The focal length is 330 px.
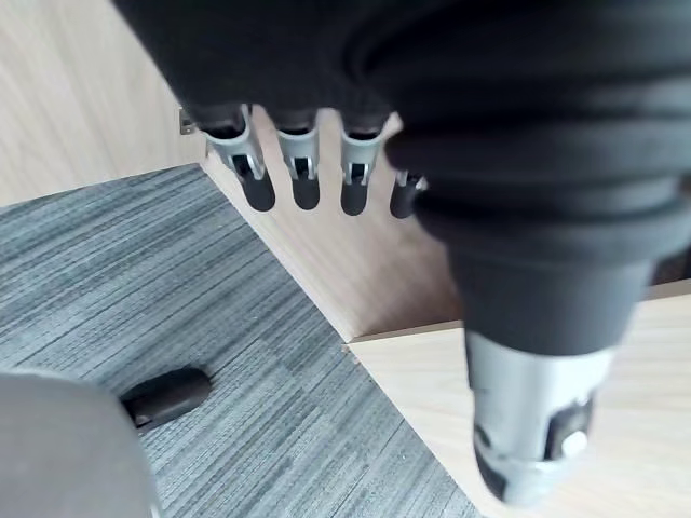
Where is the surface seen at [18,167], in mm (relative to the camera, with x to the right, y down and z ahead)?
(-389, -114, 375)

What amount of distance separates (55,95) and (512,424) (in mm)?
443

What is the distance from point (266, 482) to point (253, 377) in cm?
16.7

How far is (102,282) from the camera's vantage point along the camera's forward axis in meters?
0.506

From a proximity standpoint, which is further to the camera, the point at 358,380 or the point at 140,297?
the point at 358,380

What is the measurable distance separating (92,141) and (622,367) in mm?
578

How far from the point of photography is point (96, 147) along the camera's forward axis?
408 mm

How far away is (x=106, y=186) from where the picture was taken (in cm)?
54.3

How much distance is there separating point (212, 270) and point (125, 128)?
0.252 meters

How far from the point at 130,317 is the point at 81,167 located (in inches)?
8.83

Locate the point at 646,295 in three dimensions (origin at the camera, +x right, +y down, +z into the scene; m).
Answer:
(0.182, 0.018, 0.204)

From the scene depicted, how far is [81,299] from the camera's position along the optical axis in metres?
0.490

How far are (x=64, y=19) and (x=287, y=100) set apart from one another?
31.8 centimetres

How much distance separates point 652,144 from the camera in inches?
1.56

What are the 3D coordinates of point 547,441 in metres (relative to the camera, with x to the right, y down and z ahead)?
(0.043, 0.039, 0.072)

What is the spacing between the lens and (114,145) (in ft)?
1.378

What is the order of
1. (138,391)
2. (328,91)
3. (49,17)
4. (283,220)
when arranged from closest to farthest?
1. (328,91)
2. (49,17)
3. (138,391)
4. (283,220)

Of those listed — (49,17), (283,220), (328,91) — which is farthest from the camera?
(283,220)

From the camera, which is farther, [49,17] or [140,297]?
[140,297]

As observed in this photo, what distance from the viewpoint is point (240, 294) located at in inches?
23.24

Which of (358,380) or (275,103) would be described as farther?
(358,380)

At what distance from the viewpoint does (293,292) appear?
0.633 meters

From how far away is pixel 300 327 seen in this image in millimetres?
621
